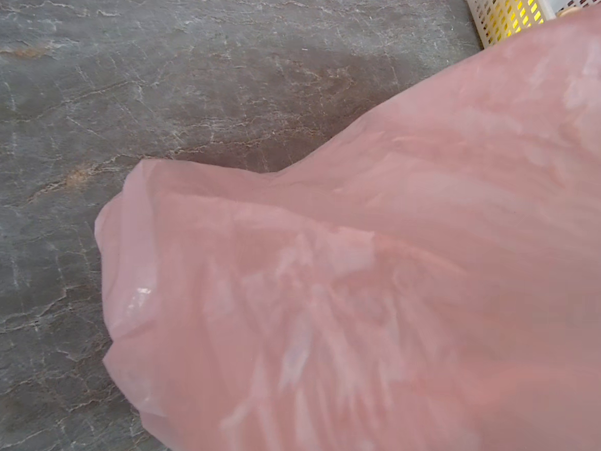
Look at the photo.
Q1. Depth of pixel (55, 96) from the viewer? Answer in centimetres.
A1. Pixel (55, 96) sits about 27.2 centimetres away.

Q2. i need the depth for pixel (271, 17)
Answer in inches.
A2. Maybe 14.5 inches.

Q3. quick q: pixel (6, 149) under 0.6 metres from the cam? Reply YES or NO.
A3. YES

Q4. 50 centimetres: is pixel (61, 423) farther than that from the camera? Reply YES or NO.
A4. NO

